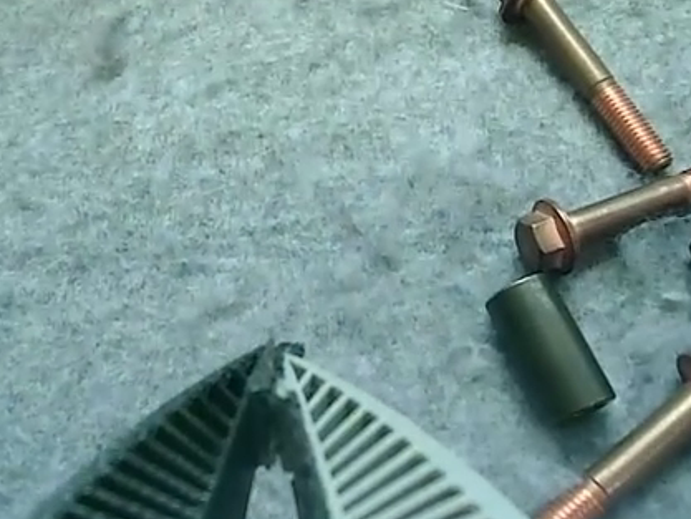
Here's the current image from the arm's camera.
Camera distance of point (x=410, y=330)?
approximately 0.20 meters
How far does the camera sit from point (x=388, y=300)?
approximately 0.20 meters
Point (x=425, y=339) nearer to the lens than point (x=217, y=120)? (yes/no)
yes
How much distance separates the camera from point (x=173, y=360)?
approximately 0.20 meters
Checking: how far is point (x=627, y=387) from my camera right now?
approximately 0.19 meters
